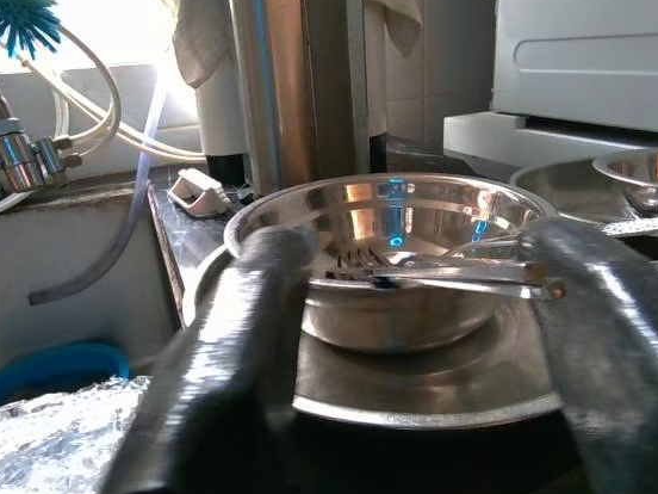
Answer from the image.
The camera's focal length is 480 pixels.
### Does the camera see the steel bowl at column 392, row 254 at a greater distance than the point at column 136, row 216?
no

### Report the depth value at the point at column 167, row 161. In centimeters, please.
52.5 centimeters

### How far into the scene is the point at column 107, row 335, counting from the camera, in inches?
22.0 inches

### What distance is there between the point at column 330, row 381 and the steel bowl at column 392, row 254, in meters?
0.079 meters

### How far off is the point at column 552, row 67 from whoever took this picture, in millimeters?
473 millimeters

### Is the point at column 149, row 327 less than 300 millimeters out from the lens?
no

